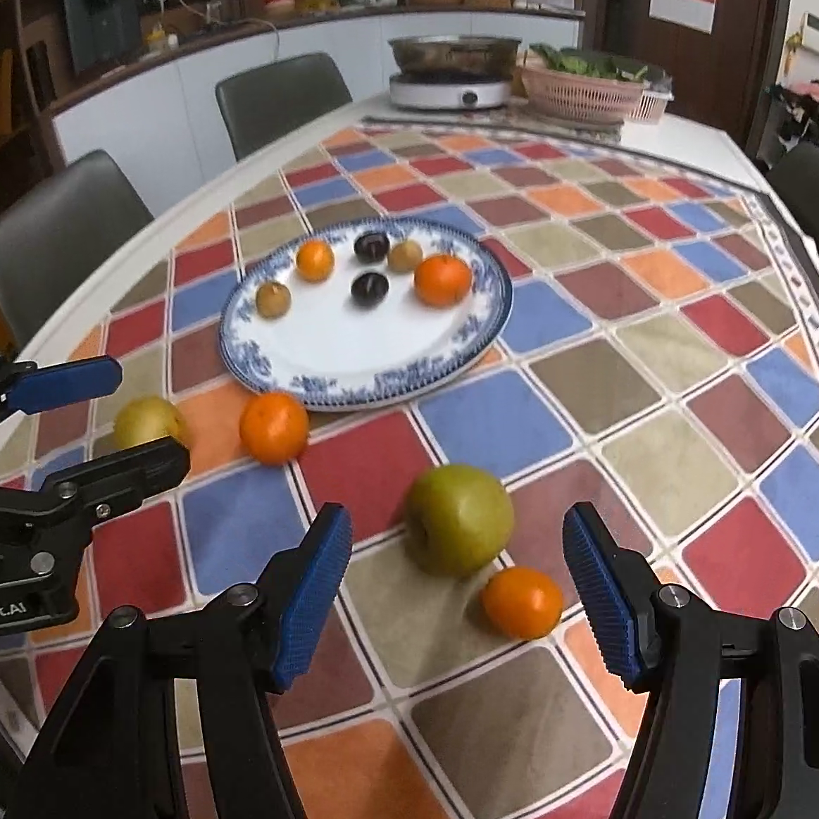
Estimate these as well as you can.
- Width of the green pear seen at [456, 507] please.
A. 8.1 cm
B. 4.7 cm
- B
- Find the real distance, not the image one, between the green pear seen at [456, 507] and the plate seen at [339, 355].
A. 3.9 cm
B. 15.3 cm
C. 1.9 cm
D. 7.7 cm
- B
- What's the range from the camera to the plate seen at [339, 355]?
A. 108.0 cm
B. 54.9 cm
C. 27.9 cm
D. 212.4 cm
- C
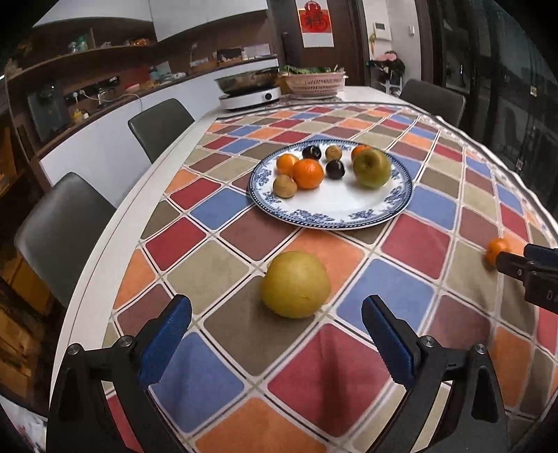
- Width of the large yellow pear seen at [295, 285] please.
A. 4.4 cm
B. 1.1 cm
C. 2.2 cm
- A
- Find the real distance, not the image one, between the blue-and-white plate seen at [340, 205] and the orange seen at [307, 170].
A. 5.7 cm
B. 8.6 cm
- A
- What's the range from the camera to the large yellow pear seen at [295, 285]?
A. 4.3 cm
B. 9.0 cm
C. 13.2 cm
D. 6.2 cm
- C
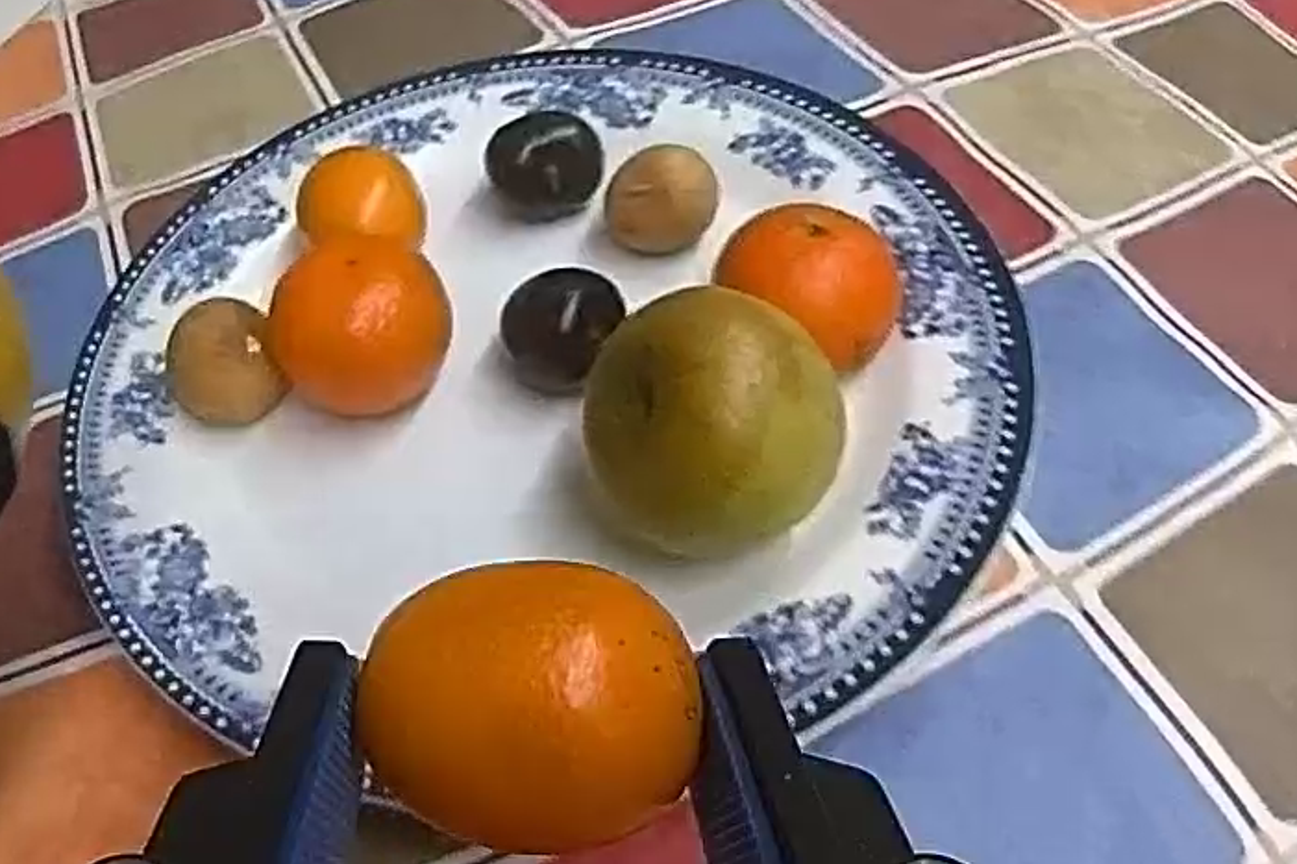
- Width of the small orange seen at [522, 698] please.
A. 3.4 cm
B. 2.1 cm
- A
- Find the real distance, not the image one, between the plate seen at [224, 548] and the small orange seen at [522, 698].
A. 14.1 cm
B. 8.9 cm
C. 3.5 cm
D. 5.6 cm
- A
- What's the range from the camera to the plate seen at [224, 548]?
A. 16.2 cm
B. 22.9 cm
C. 32.3 cm
- B
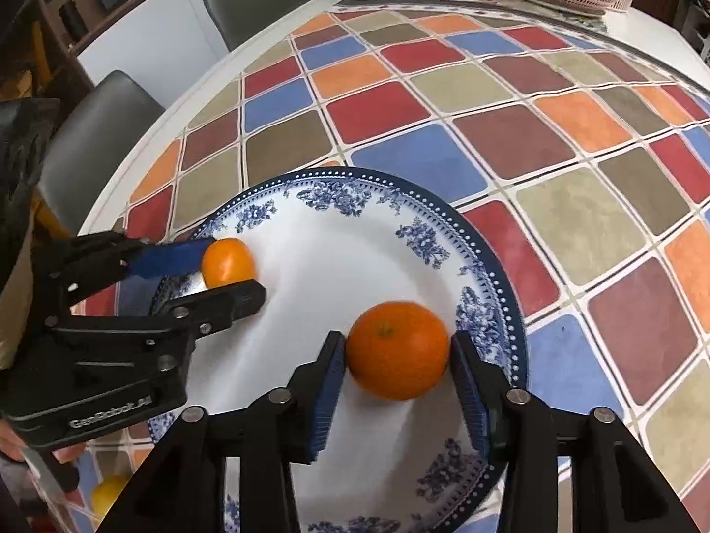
- Width of the orange seen at [397, 343] please.
A. 3.7 cm
B. 16.8 cm
C. 35.8 cm
D. 7.9 cm
- A
- Find the real distance, not the image one, between the blue-rimmed white plate seen at [340, 241] and the orange seen at [397, 343].
A. 23.5 cm
B. 7.7 cm
C. 13.5 cm
D. 4.4 cm
- B
- What's the range from the camera to the orange seen at [397, 343]?
A. 10.1 cm
B. 16.1 cm
- A
